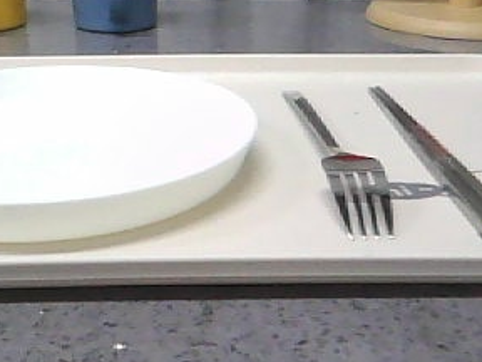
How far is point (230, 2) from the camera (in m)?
0.832
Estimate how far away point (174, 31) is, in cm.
77.9
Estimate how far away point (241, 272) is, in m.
0.261
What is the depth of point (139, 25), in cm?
63.8
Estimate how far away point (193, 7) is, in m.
0.773
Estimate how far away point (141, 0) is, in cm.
63.2
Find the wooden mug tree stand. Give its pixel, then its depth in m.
(464, 12), 0.662 m
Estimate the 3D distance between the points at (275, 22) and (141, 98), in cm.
37.3
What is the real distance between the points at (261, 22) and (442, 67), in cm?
30.6
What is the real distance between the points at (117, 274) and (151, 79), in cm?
19.8
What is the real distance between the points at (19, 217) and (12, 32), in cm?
40.1
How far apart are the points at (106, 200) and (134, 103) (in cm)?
16.4
